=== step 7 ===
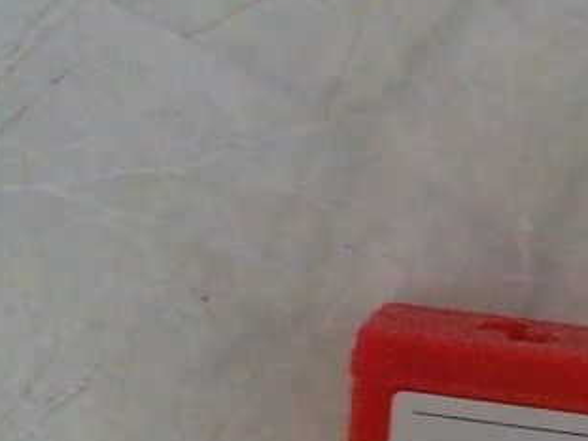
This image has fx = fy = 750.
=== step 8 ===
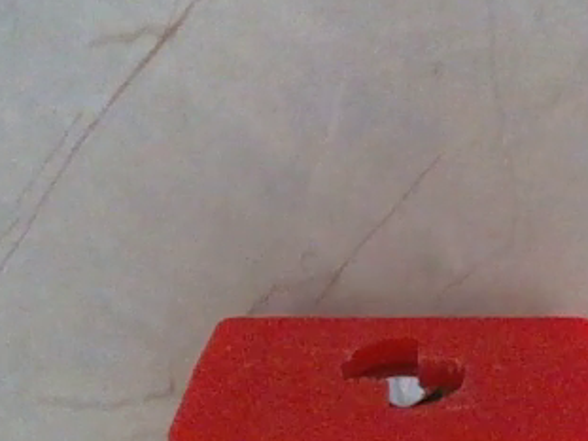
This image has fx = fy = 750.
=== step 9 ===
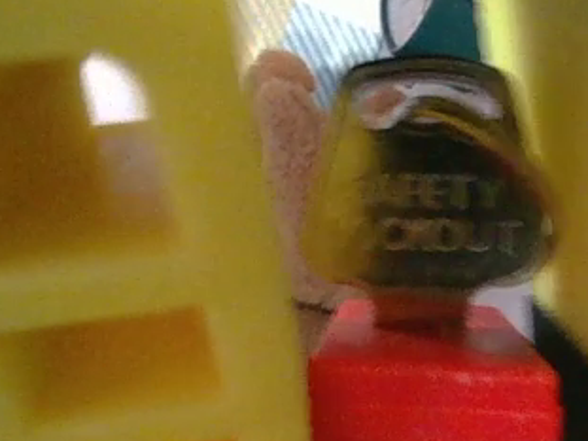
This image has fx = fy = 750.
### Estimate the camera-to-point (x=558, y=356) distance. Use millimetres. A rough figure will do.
Roughly 68 mm.

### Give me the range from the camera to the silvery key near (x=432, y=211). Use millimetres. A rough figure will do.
Roughly 64 mm.

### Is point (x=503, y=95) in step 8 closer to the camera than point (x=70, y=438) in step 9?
No.

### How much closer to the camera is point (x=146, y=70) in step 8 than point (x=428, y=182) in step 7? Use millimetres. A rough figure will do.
25 mm.

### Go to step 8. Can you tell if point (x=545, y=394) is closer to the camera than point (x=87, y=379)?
Yes.

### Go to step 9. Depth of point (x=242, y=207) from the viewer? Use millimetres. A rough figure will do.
Roughly 36 mm.

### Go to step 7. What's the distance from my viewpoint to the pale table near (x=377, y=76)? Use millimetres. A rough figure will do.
Roughly 103 mm.

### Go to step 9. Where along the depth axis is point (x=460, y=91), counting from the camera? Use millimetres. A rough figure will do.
Roughly 66 mm.

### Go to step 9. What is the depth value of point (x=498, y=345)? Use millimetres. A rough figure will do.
Roughly 63 mm.

